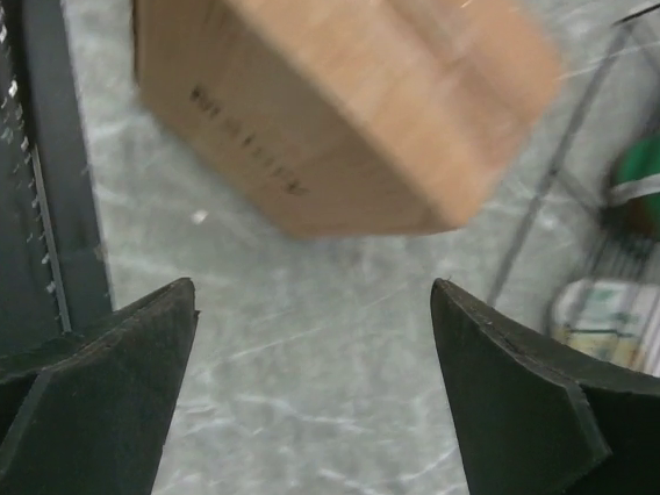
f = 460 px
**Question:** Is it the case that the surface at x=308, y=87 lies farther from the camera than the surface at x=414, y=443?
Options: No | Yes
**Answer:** No

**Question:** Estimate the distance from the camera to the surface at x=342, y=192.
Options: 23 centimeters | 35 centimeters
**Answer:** 23 centimeters

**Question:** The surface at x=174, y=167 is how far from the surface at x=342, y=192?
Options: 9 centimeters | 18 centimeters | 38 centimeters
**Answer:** 18 centimeters

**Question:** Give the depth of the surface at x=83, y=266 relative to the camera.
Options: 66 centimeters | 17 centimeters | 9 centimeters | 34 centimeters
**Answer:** 34 centimeters

